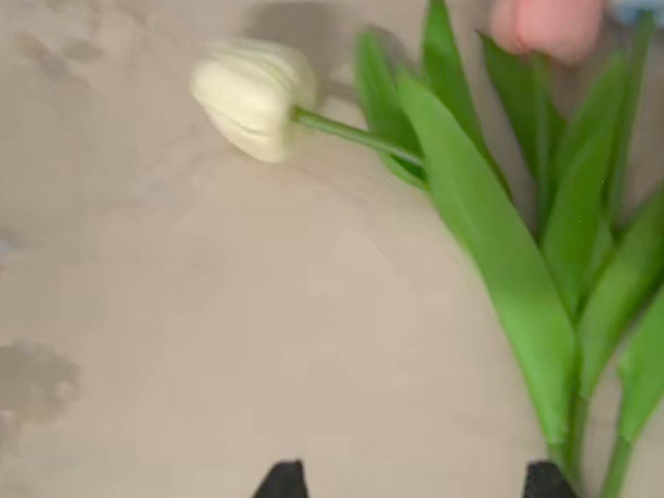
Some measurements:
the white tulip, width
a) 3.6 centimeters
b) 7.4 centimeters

a) 3.6 centimeters

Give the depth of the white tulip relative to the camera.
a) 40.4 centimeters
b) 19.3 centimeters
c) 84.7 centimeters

b) 19.3 centimeters

